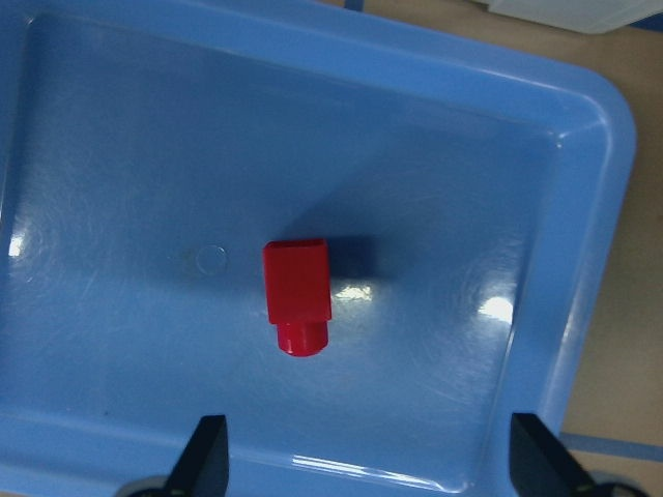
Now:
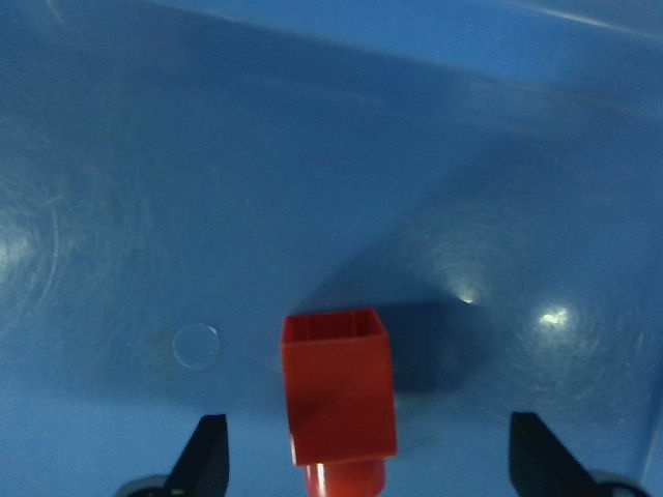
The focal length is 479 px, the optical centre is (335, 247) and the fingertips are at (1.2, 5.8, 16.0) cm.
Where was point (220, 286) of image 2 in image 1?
[227, 222]
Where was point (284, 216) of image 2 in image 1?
[269, 179]
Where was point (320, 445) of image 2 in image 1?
[284, 311]
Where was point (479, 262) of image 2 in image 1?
[398, 211]
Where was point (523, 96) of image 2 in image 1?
[435, 107]
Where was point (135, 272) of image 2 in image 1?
[173, 211]
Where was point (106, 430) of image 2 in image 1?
[152, 311]
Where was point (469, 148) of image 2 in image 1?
[395, 137]
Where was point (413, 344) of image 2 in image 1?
[352, 262]
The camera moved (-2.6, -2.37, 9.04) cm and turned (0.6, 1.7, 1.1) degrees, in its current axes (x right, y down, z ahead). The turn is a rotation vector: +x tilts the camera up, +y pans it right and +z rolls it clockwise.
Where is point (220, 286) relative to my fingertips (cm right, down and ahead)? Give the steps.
Match in image 1: (227, 222)
Lens distortion: small
Corrected for the turn = (227, 222) rotated by (-0.6, -1.7, -1.1) degrees = (212, 229)
Parallax in y = 229 - 286 = -57 px
Pixels from centre = 229 - 247 = -18 px
Depth = (focal length * move down - pixels from centre * move ahead) / parallax = (479 * (-2.37) - (-18) * 9.04) / (-57) = (-1135.23 - (-162.72)) / (-57) = -972.51 / (-57) = 17.1 cm
Right of the camera = (x - centre x) * depth / focal length = (220 - 335) * 17.1 / 479 = -4.1 cm
Down from the camera = (y - centre y) * depth / focal length = (286 - 247) * 17.1 / 479 = 1.4 cm
From the fingertips = (right, down, depth) - fingertips = (-4.1, 1.4, 17.1) - (1.2, 5.8, 16.0) = (-5.3, -4.4, 1.1) cm
Would the fingertips close on that exact spot? no
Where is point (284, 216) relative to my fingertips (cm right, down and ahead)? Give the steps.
Match in image 1: (269, 179)
Lens distortion: small
Corrected for the turn = (269, 179) rotated by (-0.6, -1.7, -1.1) degrees = (253, 185)
Parallax in x = 253 - 284 = -31 px
Pixels from centre = 253 - 335 = -82 px
Depth = (focal length * move right - pixels from centre * move ahead) / parallax = (479 * (-2.6) - (-82) * 9.04) / (-31) = (-1245.4 - (-741.28)) / (-31) = -504.12 / (-31) = 16.3 cm
Right of the camera = (x - centre x) * depth / focal length = (284 - 335) * 16.3 / 479 = -1.7 cm
Down from the camera = (y - centre y) * depth / focal length = (216 - 247) * 16.3 / 479 = -1.1 cm
From the fingertips = (right, down, depth) - fingertips = (-1.7, -1.1, 16.3) - (1.2, 5.8, 16.0) = (-2.9, -6.9, 0.3) cm
Would the fingertips close on that exact spot? no
